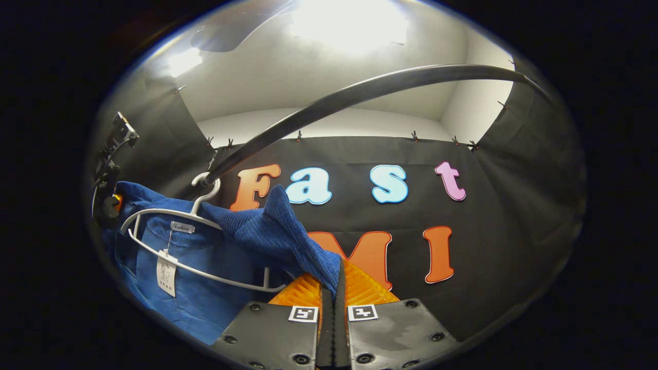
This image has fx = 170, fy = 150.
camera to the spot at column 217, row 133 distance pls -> 160.5cm
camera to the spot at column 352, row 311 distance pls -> 6.1cm
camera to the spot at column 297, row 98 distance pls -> 165.1cm
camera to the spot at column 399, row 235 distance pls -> 63.5cm
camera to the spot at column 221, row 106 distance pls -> 164.3cm
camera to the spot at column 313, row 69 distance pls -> 127.1cm
